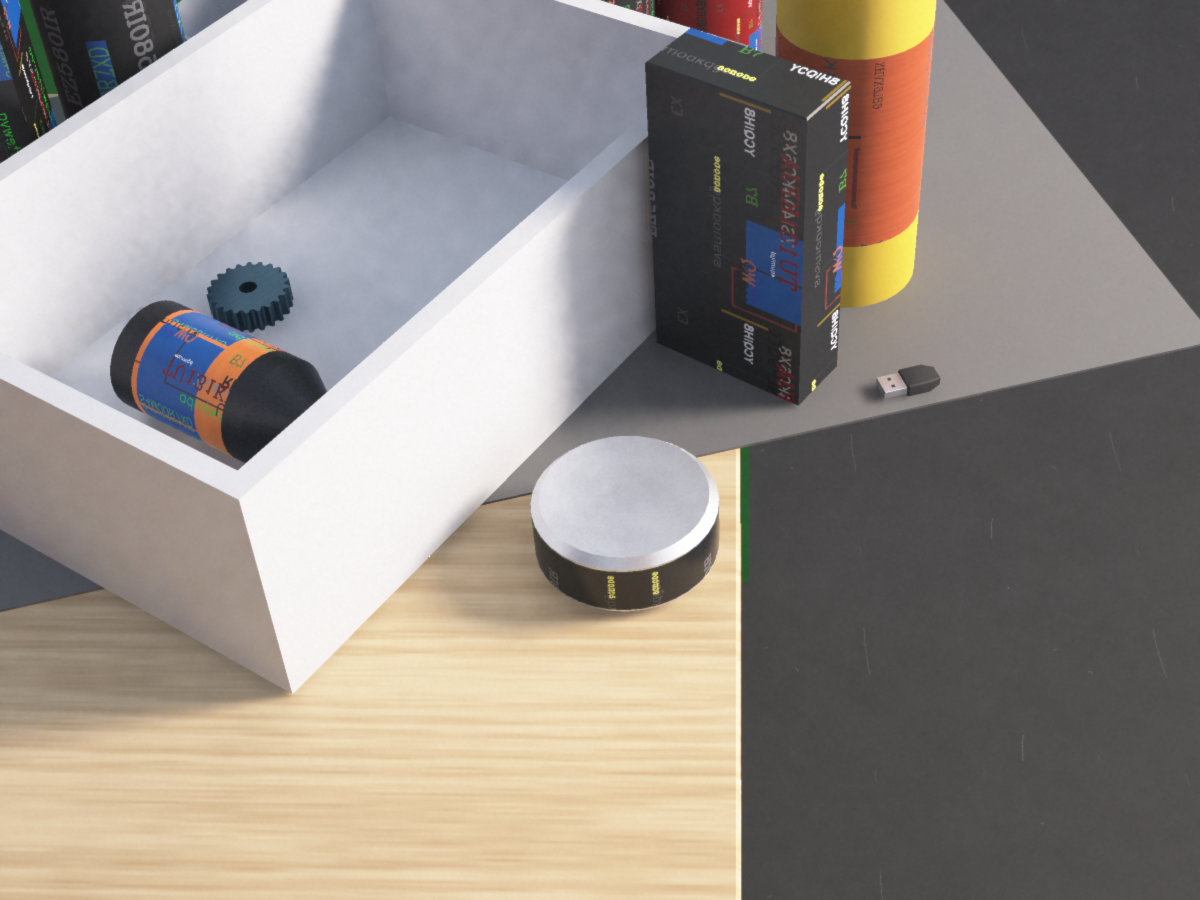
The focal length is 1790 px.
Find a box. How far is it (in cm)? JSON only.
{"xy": [747, 210], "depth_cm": 83.0}
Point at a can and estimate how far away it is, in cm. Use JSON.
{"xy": [625, 523], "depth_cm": 79.2}
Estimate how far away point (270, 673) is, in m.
0.776
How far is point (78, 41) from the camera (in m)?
0.956
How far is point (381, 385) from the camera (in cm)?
74.6
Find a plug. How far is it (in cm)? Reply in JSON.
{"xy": [908, 381], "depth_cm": 88.8}
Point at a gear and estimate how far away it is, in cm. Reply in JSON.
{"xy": [250, 296], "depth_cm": 95.2}
